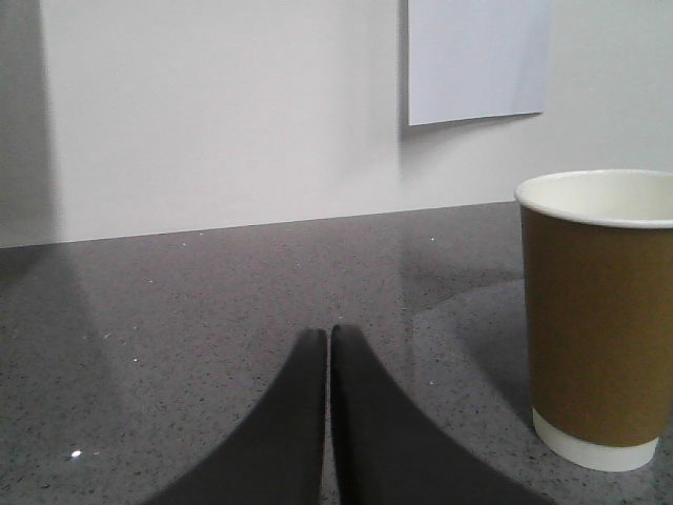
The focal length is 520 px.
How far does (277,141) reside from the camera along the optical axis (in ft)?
2.089

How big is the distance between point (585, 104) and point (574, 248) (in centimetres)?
51.8

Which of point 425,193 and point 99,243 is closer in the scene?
point 99,243

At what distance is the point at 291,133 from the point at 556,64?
1.092 ft

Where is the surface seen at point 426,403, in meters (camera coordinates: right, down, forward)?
(0.059, 0.101, 0.299)

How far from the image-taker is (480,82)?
618 millimetres

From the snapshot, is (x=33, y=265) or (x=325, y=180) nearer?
(x=33, y=265)

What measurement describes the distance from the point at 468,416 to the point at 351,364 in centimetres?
21.9

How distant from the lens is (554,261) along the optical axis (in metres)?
0.234

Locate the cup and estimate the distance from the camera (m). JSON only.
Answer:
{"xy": [599, 317], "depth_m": 0.227}

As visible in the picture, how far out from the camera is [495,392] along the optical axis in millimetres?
305

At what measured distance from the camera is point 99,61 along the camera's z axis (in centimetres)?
59.1

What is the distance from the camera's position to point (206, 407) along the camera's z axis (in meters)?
0.308

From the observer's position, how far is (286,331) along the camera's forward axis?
386mm

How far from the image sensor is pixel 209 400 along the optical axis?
0.314 m

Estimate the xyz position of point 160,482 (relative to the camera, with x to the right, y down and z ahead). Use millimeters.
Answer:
(-79, 124, 255)

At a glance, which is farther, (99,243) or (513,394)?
(99,243)
